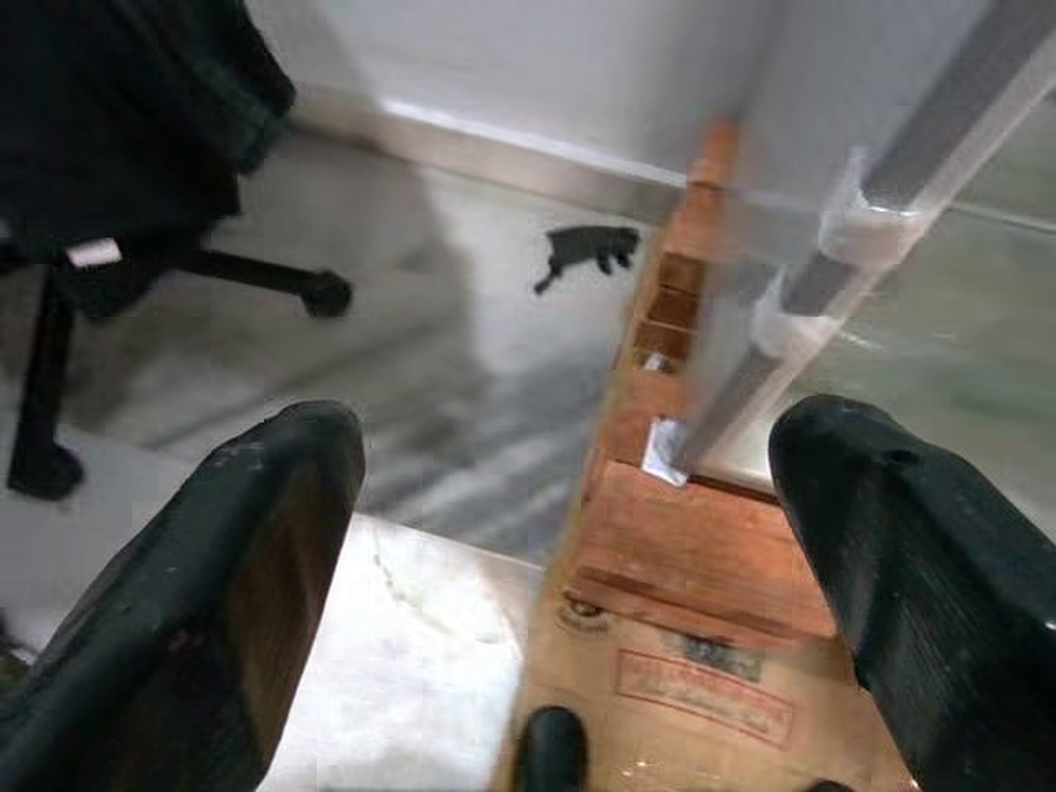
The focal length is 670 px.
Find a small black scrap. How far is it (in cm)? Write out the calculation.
Pixel: (581, 243)
Endpoints: (548, 262), (638, 236)
Size in the image = √((638 − 548)² + (262 − 236)²) = 94 px
Physical size ≈ 12.5 cm
Distance from the camera = focal length × physical size ÷ size in the image = 670 × 12.5 ÷ 94 = 89.1 cm
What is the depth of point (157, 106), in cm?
40.0
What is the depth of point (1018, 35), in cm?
17.2
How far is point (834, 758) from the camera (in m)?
0.642
